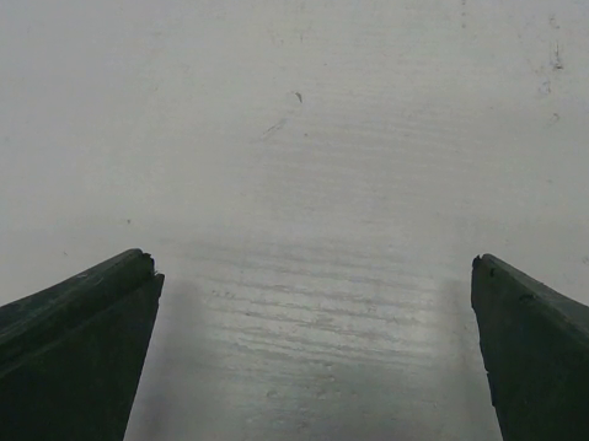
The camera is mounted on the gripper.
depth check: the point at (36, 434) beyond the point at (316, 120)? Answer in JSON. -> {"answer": false}
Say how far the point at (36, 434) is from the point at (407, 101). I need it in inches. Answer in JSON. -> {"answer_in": 6.0}
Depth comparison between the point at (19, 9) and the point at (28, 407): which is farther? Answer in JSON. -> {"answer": "point at (19, 9)"}
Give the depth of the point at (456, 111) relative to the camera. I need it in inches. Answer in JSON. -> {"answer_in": 7.4}
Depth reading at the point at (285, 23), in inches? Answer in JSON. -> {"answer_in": 8.1}
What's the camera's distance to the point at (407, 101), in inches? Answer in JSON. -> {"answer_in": 7.5}
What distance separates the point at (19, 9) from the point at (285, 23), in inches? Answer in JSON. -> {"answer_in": 4.3}
